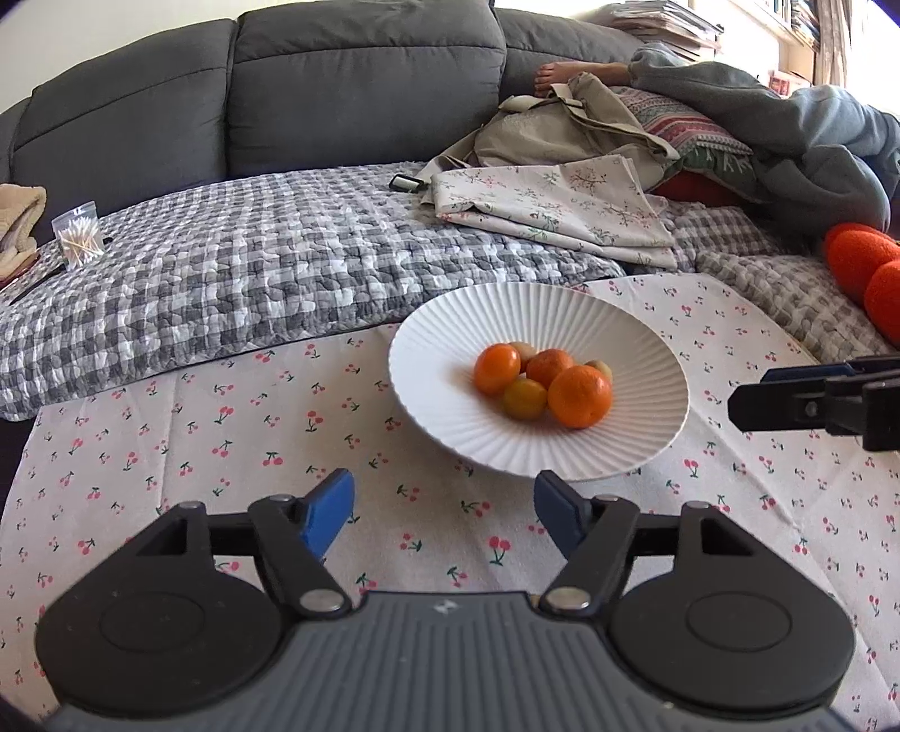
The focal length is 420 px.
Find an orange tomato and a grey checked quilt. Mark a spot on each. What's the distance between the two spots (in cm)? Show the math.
Orange tomato: at (498, 364), depth ~ 28.7 cm
Grey checked quilt: at (217, 270), depth ~ 35.1 cm
Difference in the image plane ~ 27.1 cm
Depth difference = 35.1 - 28.7 = 6.4 cm
Distance = sqrt(difference in the image plane**2 + depth difference**2) = sqrt(27.1**2 + 6.4**2) = 27.8 cm
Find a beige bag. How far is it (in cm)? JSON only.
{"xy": [583, 123], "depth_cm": 59.8}
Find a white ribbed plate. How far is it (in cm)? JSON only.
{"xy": [436, 347], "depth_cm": 31.2}
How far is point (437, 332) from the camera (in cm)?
32.1
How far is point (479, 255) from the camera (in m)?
0.407
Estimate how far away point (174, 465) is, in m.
0.250
